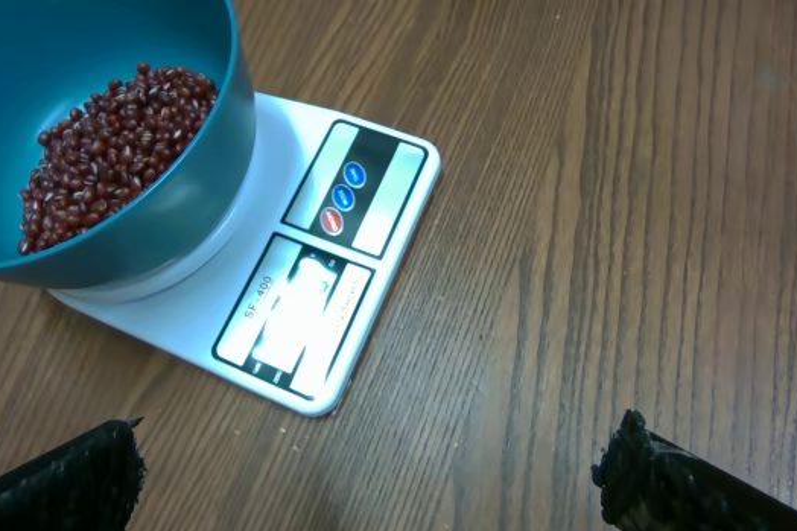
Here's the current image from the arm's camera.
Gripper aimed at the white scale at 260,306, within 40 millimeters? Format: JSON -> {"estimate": false}
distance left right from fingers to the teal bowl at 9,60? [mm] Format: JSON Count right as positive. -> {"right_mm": -191}
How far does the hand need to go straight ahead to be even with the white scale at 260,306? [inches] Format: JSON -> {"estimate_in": 5.3}
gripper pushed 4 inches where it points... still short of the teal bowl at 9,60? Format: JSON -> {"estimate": true}
